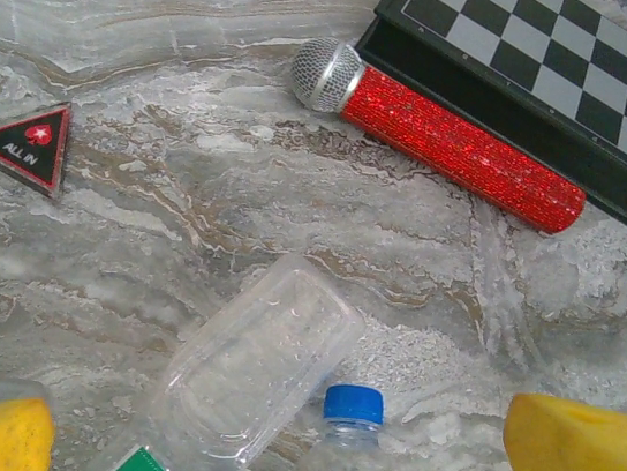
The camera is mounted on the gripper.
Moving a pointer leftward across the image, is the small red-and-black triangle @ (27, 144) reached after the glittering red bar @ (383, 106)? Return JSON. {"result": "yes"}
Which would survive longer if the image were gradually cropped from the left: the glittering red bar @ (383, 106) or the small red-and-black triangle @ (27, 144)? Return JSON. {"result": "the glittering red bar"}
